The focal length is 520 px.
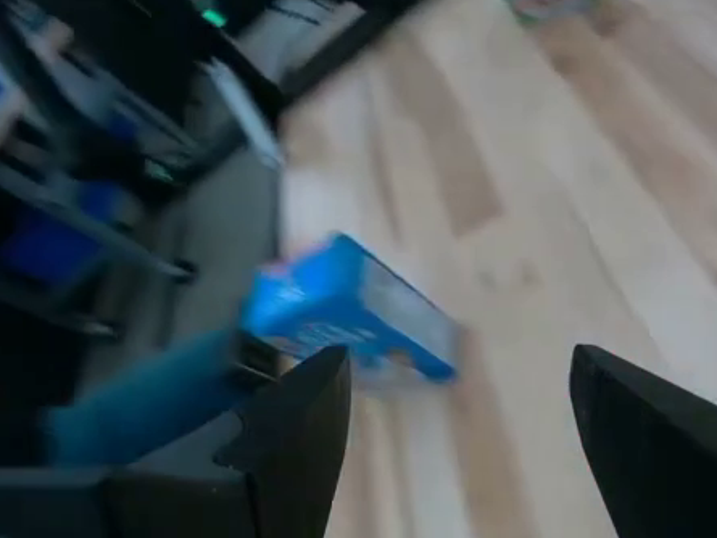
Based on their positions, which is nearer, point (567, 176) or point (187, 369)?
point (567, 176)

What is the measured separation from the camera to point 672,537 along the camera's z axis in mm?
65

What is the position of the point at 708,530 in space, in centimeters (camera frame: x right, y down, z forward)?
(4.3, 3.2, 5.8)

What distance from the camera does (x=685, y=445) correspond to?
6.2 cm

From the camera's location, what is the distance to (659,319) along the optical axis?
280 millimetres

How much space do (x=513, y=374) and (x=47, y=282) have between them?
313.8 cm

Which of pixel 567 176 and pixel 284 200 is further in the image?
pixel 284 200

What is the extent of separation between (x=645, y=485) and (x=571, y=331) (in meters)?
0.259

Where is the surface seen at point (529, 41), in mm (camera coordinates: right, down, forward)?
(167, -223, 496)

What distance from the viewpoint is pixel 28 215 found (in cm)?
273.5

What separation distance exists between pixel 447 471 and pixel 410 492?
31 mm

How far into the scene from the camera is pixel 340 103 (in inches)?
27.45

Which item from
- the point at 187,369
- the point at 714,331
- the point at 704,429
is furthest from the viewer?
the point at 187,369

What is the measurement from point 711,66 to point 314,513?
0.406 metres

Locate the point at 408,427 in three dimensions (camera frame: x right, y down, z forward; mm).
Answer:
(36, 112, 363)

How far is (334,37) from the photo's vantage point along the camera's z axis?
2.555 ft

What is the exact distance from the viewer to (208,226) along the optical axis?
3.086 metres

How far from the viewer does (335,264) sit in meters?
0.294

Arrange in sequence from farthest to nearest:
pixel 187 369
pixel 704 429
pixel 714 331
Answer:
1. pixel 187 369
2. pixel 714 331
3. pixel 704 429

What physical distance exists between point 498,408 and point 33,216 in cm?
297.0

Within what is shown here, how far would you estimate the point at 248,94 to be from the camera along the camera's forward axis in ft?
2.429

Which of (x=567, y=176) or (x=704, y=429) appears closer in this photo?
(x=704, y=429)
